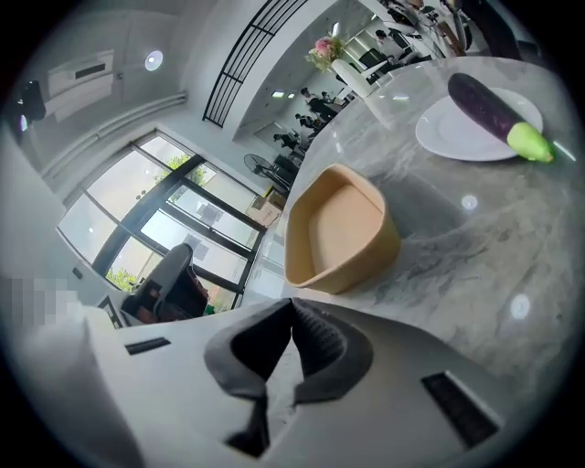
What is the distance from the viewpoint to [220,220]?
275.6 centimetres

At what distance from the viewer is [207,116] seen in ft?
9.998

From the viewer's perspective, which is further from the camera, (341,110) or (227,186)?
(227,186)

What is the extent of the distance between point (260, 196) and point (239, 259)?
1.517m

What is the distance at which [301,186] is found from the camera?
0.428 metres

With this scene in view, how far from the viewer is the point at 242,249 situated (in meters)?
2.807

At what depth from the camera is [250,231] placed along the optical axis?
10.234 feet

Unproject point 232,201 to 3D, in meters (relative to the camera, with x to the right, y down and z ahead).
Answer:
(-1.444, -0.725, 3.136)

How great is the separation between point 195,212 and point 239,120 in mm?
2769

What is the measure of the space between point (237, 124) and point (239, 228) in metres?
2.933

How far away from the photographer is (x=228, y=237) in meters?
2.708

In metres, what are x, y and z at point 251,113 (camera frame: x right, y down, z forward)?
(-1.231, -3.567, 3.337)

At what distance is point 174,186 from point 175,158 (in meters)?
1.005

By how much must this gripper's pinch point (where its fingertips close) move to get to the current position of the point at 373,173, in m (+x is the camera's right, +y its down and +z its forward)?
(0.120, -0.134, 0.062)

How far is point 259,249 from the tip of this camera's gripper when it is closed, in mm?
2996

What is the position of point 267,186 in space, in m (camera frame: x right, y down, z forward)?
(-0.674, -1.199, 3.568)

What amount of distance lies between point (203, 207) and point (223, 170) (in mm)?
1260

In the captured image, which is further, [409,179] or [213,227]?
[213,227]

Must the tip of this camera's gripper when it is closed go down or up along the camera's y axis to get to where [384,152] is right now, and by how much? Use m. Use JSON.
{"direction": "up", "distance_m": 0.172}

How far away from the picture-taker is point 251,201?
11.445 feet

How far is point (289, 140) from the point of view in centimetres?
412.3

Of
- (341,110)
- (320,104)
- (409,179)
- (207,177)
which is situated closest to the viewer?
(409,179)

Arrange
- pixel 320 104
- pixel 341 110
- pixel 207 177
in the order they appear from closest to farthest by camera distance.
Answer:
pixel 341 110 → pixel 320 104 → pixel 207 177

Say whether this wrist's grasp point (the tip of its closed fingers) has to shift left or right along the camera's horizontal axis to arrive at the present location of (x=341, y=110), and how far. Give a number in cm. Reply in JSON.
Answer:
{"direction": "right", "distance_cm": 62.4}

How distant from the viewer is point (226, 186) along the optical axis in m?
3.177

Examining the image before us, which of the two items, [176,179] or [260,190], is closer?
[176,179]

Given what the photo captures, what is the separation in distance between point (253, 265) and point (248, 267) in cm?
13.5
